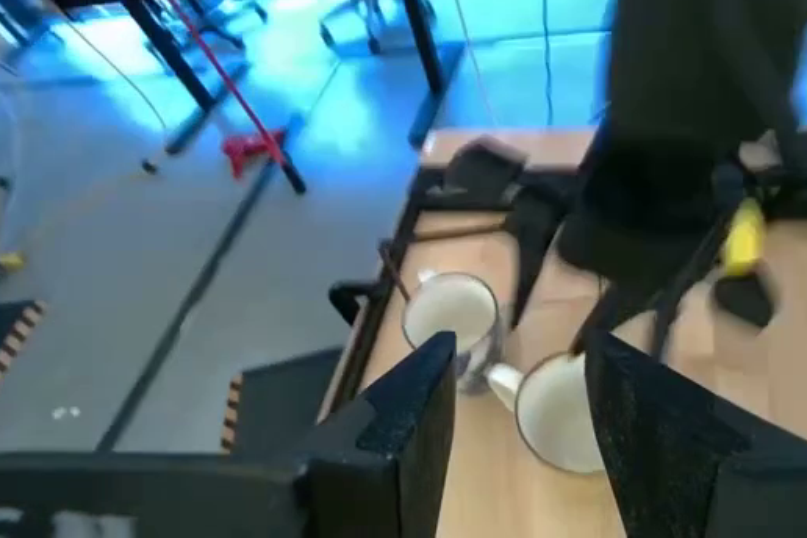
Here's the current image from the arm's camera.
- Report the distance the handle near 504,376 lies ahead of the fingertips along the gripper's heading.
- 27.8 centimetres
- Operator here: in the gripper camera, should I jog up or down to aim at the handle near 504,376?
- Down
